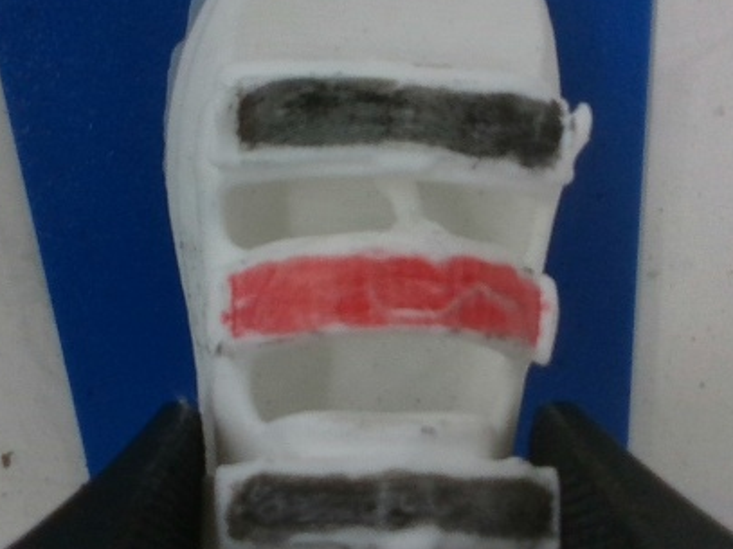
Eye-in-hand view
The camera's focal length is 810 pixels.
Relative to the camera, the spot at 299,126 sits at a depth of 0.088 metres.
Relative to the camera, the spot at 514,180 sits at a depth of 0.093 metres.
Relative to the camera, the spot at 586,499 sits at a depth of 0.098 metres.
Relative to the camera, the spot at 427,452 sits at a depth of 0.089 metres.
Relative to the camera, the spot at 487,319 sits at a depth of 0.092 metres.
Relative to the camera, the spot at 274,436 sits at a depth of 0.090 metres.
